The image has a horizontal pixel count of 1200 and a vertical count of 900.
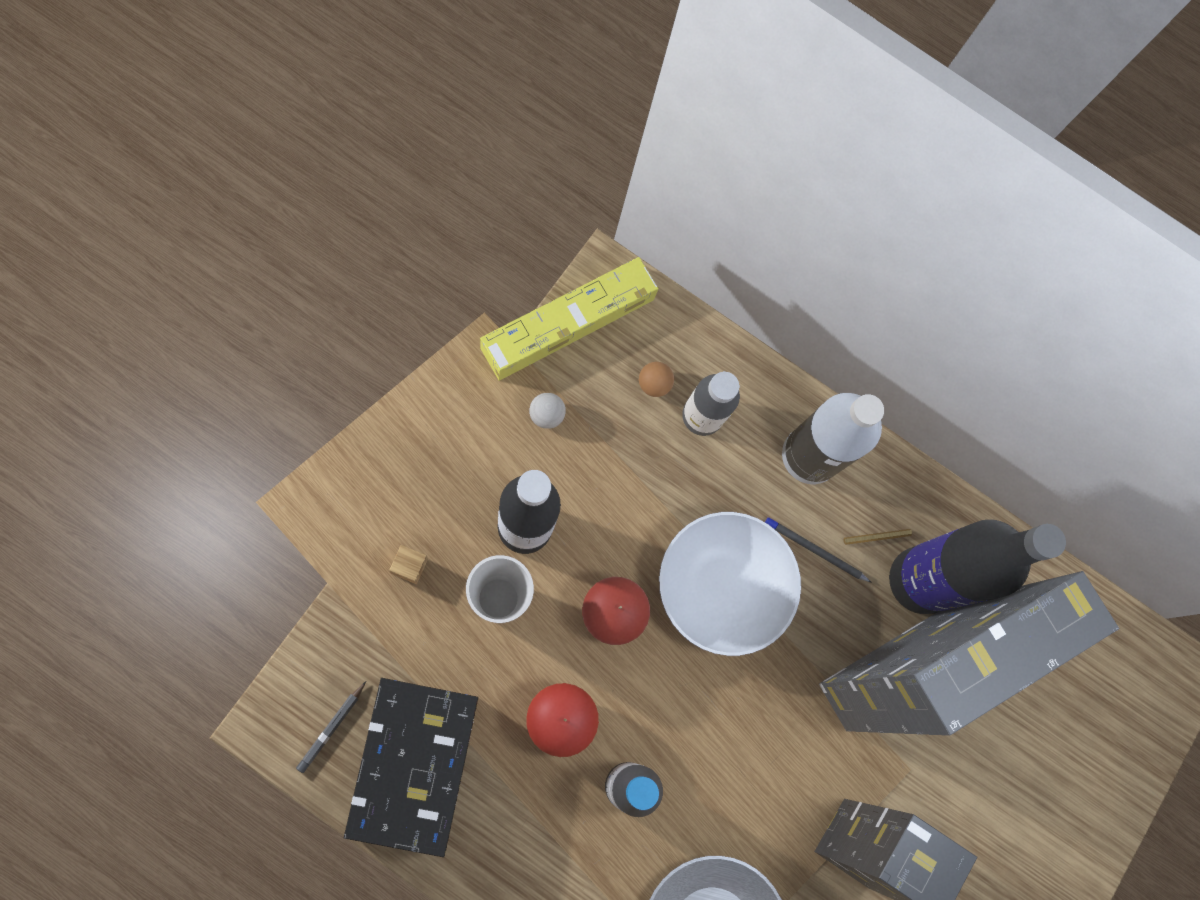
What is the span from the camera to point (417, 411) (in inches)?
50.64

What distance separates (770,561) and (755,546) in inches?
0.90

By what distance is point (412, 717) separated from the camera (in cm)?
114.9

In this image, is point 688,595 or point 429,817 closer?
point 429,817

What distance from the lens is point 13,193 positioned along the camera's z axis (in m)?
2.215

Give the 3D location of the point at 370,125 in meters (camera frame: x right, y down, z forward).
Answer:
(-0.459, -0.648, 2.319)

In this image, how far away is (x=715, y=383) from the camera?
119.9cm

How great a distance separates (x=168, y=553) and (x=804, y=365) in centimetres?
121.6

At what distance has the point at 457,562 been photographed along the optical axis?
1.254 meters

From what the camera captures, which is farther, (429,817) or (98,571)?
(98,571)

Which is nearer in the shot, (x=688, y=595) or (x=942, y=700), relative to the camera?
(x=942, y=700)

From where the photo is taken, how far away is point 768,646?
1.267 meters

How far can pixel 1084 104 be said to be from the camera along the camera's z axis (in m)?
2.110

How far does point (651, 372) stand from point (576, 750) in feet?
1.356

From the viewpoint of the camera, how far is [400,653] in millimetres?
1226

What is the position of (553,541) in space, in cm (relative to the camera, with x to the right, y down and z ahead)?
(-5.1, 10.0, 126.9)

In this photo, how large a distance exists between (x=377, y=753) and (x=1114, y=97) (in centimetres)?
218.0
